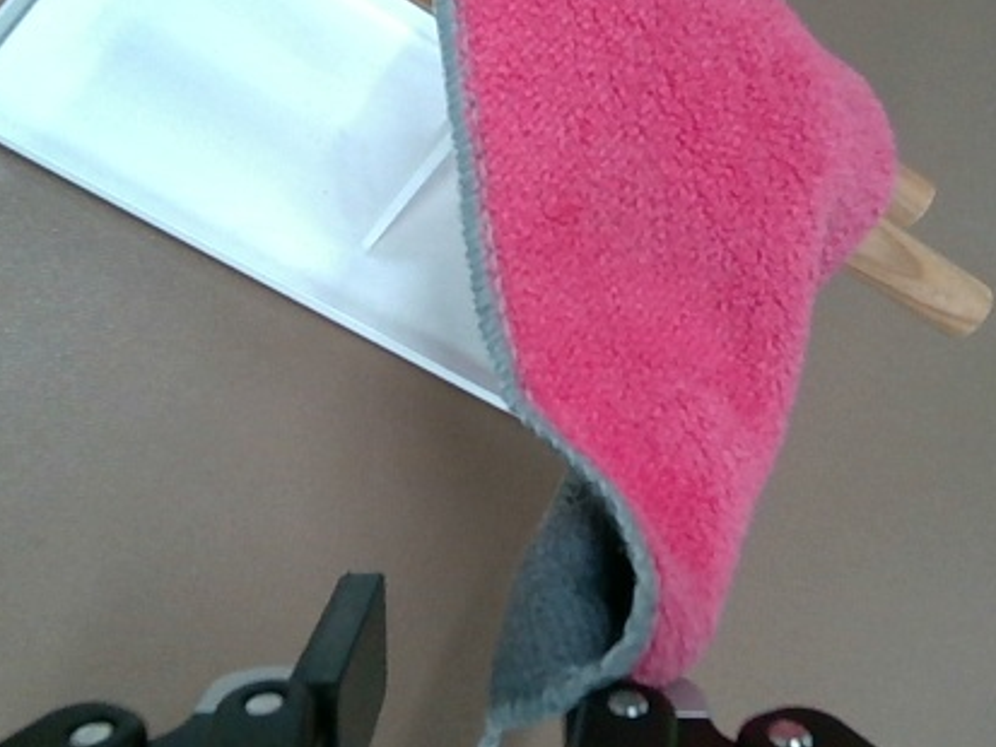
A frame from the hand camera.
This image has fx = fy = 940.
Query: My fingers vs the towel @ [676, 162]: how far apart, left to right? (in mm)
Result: right 33 mm
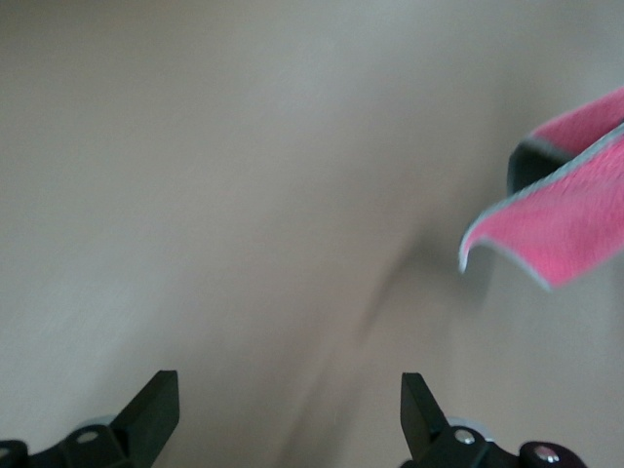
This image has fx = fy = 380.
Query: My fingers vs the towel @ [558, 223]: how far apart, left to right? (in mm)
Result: right 189 mm
